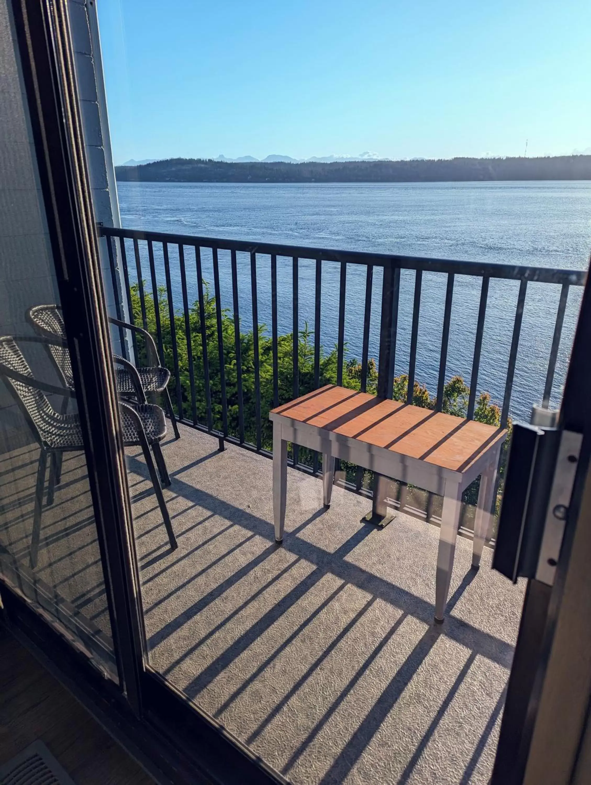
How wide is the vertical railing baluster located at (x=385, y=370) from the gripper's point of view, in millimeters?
Maybe 57 millimeters.
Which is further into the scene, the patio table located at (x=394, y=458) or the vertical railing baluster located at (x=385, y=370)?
The vertical railing baluster, by depth.
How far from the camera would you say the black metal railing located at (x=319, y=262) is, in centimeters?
I'd estimate 301.2 centimeters.
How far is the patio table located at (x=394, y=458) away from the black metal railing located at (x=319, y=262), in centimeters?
Just about 104.0 centimeters.
